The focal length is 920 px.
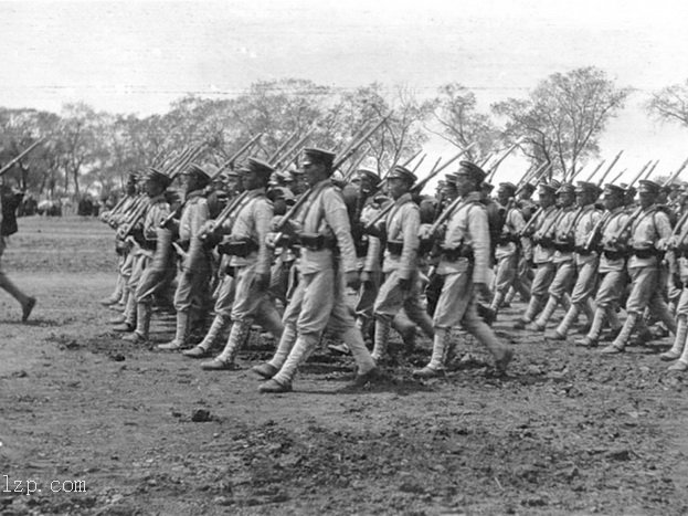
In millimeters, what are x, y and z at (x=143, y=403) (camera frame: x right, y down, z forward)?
(-1731, 1255, 7958)

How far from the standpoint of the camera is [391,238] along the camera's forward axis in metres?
10.0

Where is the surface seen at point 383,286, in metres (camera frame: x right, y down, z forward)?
(0.42, 0.31, 9.86)

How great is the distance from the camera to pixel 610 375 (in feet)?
32.3

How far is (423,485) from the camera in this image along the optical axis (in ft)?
18.5

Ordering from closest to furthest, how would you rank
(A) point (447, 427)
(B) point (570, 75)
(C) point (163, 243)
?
(A) point (447, 427)
(C) point (163, 243)
(B) point (570, 75)

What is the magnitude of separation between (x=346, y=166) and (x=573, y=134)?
499 inches

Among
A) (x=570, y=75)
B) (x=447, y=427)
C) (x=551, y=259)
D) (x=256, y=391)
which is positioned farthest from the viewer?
(x=570, y=75)

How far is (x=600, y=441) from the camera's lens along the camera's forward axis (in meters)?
6.82

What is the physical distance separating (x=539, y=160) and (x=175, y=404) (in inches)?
794

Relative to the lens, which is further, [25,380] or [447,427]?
[25,380]

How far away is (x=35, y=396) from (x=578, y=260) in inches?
308

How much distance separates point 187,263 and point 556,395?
4447mm

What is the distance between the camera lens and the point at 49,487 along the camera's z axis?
5.47 m

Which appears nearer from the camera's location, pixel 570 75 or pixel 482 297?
pixel 482 297

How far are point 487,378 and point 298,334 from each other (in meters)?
2.15

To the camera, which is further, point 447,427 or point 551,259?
point 551,259

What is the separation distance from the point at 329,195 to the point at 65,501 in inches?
153

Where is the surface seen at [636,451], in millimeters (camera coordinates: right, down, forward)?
(2076, 1371, 6562)

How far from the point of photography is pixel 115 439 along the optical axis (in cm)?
668

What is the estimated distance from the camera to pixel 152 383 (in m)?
8.89

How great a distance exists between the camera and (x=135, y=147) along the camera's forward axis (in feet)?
259

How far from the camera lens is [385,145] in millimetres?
32721
